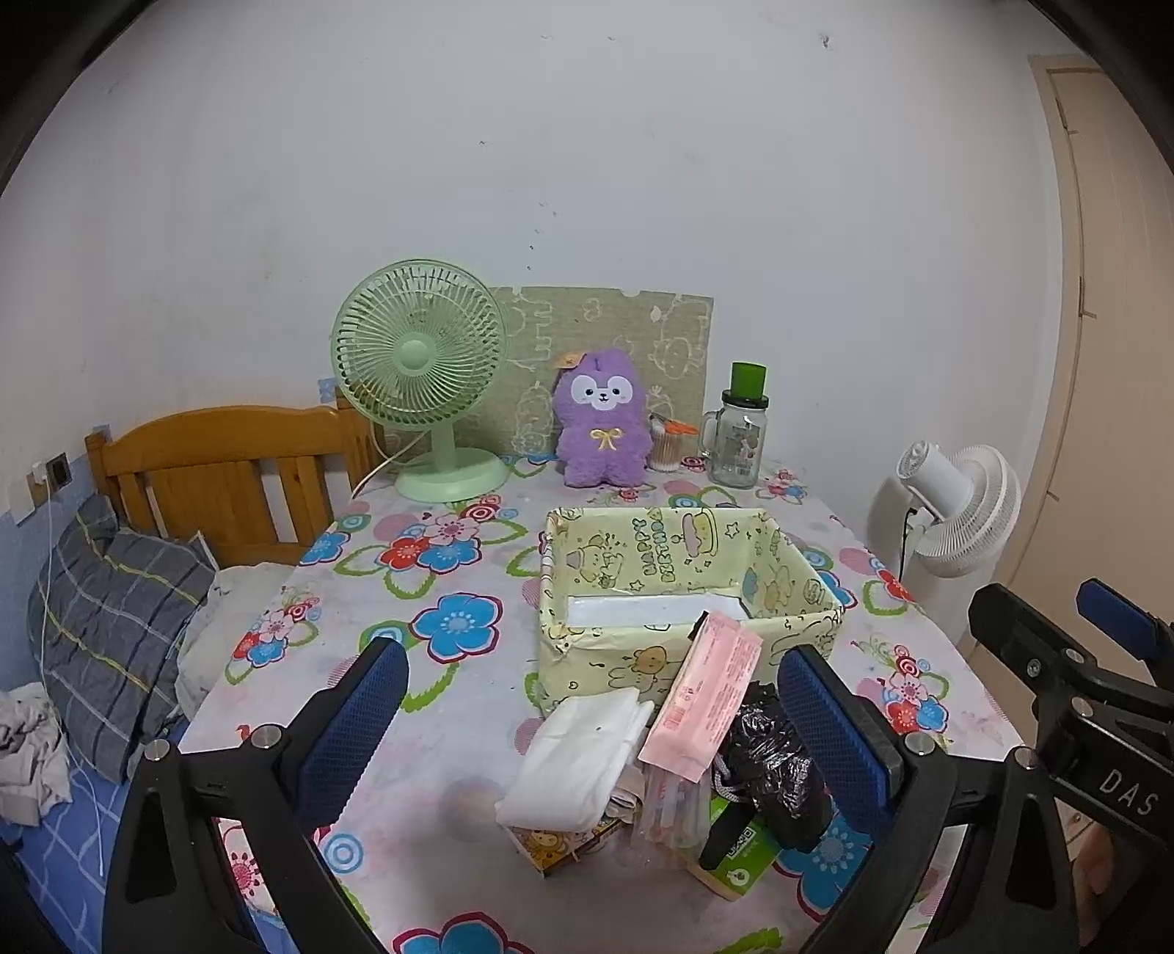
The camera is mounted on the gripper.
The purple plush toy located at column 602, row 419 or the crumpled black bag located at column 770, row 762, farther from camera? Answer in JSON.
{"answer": "purple plush toy"}
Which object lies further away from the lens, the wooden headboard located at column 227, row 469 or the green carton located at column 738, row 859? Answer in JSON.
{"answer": "wooden headboard"}
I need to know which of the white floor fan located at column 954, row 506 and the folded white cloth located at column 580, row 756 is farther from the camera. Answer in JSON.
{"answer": "white floor fan"}
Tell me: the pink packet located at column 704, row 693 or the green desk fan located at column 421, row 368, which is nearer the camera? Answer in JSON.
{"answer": "pink packet"}
